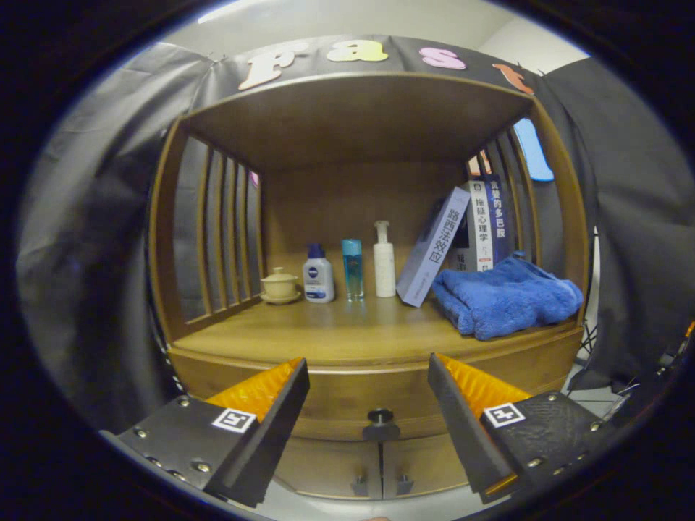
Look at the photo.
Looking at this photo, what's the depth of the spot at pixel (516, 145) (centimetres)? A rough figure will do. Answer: 28 centimetres.
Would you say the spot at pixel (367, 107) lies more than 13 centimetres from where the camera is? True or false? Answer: True.
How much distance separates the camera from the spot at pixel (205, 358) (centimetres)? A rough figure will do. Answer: 22 centimetres.
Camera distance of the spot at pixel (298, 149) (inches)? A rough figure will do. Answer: 17 inches.
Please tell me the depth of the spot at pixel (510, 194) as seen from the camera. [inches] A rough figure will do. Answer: 13 inches.
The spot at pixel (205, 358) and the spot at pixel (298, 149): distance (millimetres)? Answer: 461 millimetres.
